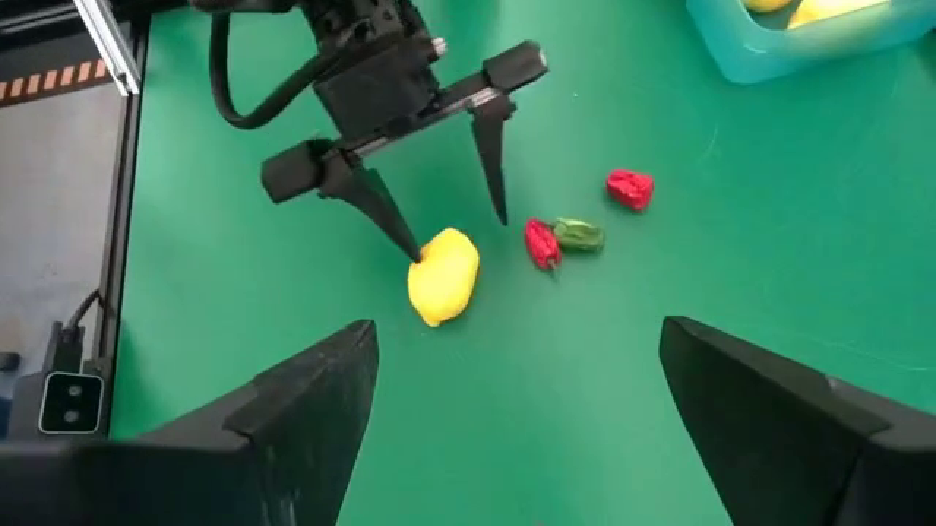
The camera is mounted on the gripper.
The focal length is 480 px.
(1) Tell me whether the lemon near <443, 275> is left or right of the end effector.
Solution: Left.
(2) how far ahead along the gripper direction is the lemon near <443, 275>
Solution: 0.219 meters.
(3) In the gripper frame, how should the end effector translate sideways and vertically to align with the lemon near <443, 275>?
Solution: Left by 0.026 meters, then down by 0.073 meters.
